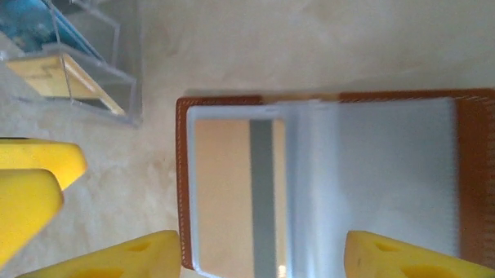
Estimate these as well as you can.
Prompt: Along the approach axis only, how far from the fingertips to the blue card at x=28, y=16 (inches)? Format: JSON
Response: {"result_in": 5.5}

Prompt: Is the blue card at x=28, y=16 on the left or right of the gripper as seen in the photo? Format: JSON
Response: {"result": "left"}

Prompt: How much reach is still needed along the approach axis to get level with the striped tan card at x=237, y=196 (inches)? Format: JSON
Response: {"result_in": 2.5}

Prompt: Should the hand be moved left or right to match up with the striped tan card at x=237, y=196? Format: JSON
Response: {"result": "left"}

